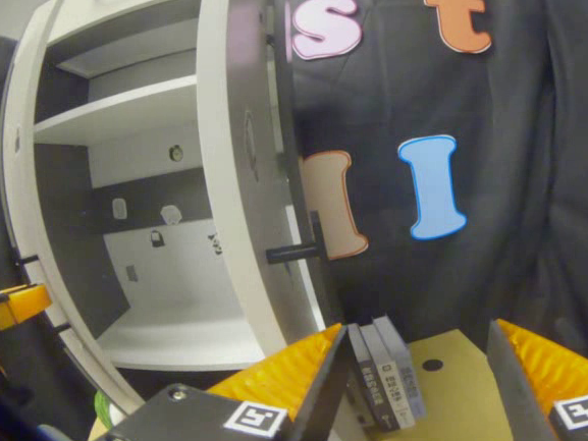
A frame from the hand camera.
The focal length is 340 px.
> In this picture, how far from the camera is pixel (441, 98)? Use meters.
0.925 m
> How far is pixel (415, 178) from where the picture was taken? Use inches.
38.8 in
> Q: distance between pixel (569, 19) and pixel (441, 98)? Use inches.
25.3 in
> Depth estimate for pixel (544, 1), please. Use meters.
0.731 m
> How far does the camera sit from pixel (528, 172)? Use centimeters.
95.8 cm
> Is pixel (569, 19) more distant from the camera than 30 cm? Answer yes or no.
Yes
